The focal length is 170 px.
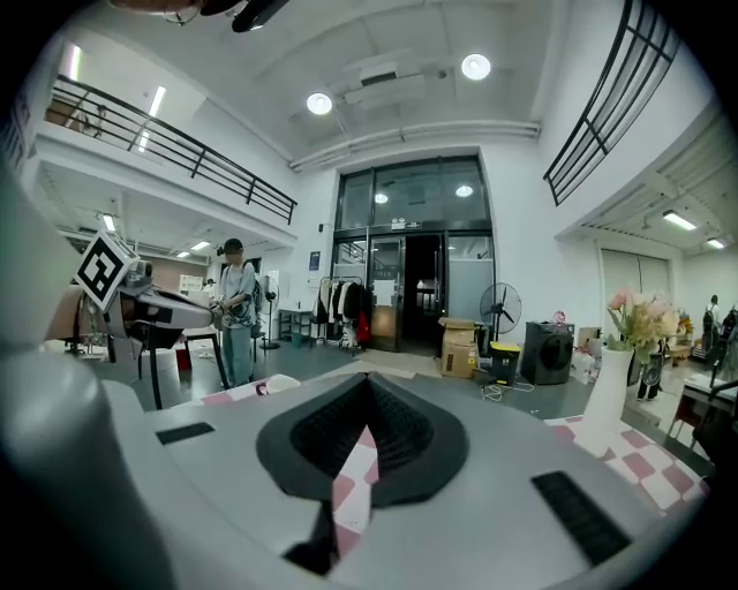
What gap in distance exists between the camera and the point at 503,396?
156.6 centimetres

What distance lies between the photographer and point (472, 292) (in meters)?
3.001

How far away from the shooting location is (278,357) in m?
2.656

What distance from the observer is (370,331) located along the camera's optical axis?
365.0cm

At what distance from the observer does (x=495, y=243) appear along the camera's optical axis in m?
2.778

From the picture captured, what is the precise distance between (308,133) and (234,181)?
240.7 cm

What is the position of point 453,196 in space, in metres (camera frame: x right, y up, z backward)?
(1.797, 2.024, -3.289)

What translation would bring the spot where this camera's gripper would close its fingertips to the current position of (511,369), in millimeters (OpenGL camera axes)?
(1844, -979, -1685)

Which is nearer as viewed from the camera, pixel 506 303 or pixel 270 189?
pixel 506 303

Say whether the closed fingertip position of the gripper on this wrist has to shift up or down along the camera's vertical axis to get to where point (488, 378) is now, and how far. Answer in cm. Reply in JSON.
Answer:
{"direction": "down", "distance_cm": 113.6}

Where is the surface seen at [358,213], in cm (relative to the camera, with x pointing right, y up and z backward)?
(-30.1, 187.9, -407.0)

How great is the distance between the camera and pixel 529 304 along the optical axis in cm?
230.9

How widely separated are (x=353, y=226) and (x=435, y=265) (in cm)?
213.0

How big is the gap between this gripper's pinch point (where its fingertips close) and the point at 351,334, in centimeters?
326.4

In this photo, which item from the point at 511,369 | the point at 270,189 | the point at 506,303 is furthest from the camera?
the point at 270,189

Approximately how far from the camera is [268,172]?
11.308ft

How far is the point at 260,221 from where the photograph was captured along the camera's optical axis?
339.1 centimetres

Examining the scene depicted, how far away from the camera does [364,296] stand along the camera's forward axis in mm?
3506

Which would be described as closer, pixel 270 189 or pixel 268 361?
pixel 268 361

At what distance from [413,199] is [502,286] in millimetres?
2578

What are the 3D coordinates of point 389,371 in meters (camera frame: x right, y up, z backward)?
(0.283, -1.222, -2.465)

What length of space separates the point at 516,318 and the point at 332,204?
451.3 cm

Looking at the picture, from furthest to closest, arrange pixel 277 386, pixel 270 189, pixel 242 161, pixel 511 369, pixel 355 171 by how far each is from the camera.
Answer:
pixel 355 171 > pixel 270 189 > pixel 242 161 > pixel 511 369 > pixel 277 386

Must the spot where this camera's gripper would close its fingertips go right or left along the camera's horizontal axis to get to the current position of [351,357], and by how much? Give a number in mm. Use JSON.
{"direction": "left", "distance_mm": 337}

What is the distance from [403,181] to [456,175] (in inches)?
48.62

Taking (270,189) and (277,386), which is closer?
(277,386)

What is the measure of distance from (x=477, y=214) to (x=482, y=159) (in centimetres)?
129.1
